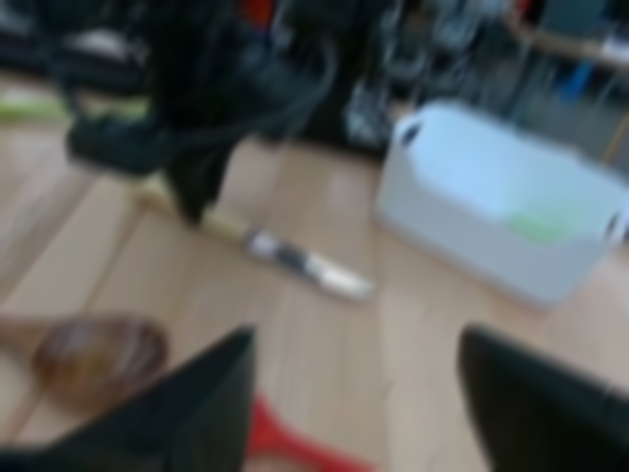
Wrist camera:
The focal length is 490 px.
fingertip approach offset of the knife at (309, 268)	9.7 inches.
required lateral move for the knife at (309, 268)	Left.
